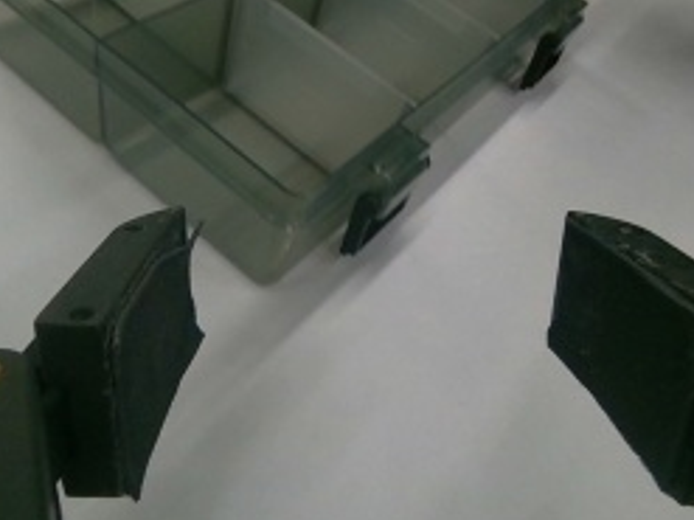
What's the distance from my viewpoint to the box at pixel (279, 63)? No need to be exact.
Depth: 0.18 meters.
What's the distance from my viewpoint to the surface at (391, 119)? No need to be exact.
Depth: 0.16 meters.
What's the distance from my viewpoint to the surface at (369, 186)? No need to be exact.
Depth: 0.15 meters.
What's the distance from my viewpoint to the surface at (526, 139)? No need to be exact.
Depth: 0.23 meters.
